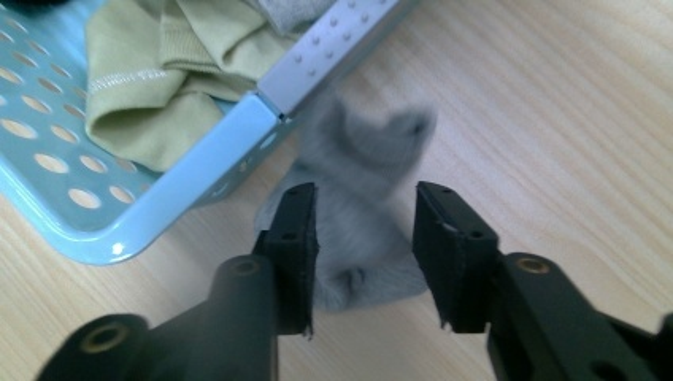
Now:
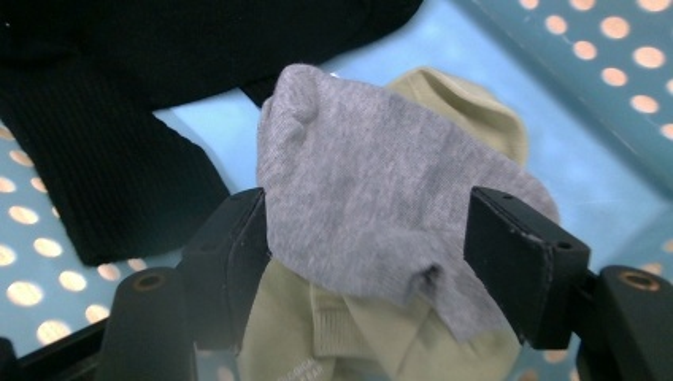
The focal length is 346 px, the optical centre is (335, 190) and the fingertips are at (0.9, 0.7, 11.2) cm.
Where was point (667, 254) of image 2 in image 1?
out of view
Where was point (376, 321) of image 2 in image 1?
[212, 26]
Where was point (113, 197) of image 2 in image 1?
out of view
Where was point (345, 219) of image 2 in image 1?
out of view
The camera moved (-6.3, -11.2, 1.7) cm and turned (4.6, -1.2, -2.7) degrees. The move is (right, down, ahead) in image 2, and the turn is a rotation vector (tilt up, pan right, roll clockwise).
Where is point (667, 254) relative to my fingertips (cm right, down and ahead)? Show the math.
Match in image 1: out of view, so can't triangulate
Estimated depth ~ 12.7 cm
Right of the camera = (x - centre x) * depth / focal length = (667 - 335) * 12.7 / 346 = 12.2 cm
Down from the camera = (y - centre y) * depth / focal length = (254 - 190) * 12.7 / 346 = 2.3 cm
Offset = (right, down, depth) - fingertips = (12.2, 2.3, 12.7) - (0.9, 0.7, 11.2) = (11.3, 1.6, 1.5) cm
Would the fingertips close on that exact spot? no
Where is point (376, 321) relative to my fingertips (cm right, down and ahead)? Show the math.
Match in image 1: (212, 26)
Lens distortion: small
Corrected for the turn = (212, 26) rotated by (-4.6, 1.2, 2.7) degrees = (231, 55)
Parallax in y = 55 - 321 = -266 px
Pixels from centre = 55 - 190 = -135 px
Depth = (focal length * move down - pixels from centre * move ahead) / parallax = (346 * (-11.2) - (-135) * 1.7) / (-266) = (-3875.2 - (-229.5)) / (-266) = -3645.7 / (-266) = 13.7 cm
Right of the camera = (x - centre x) * depth / focal length = (376 - 335) * 13.7 / 346 = 1.6 cm
Down from the camera = (y - centre y) * depth / focal length = (321 - 190) * 13.7 / 346 = 5.2 cm
Offset = (right, down, depth) - fingertips = (1.6, 5.2, 13.7) - (0.9, 0.7, 11.2) = (0.7, 4.5, 2.5) cm
Would the fingertips close on that exact spot? no
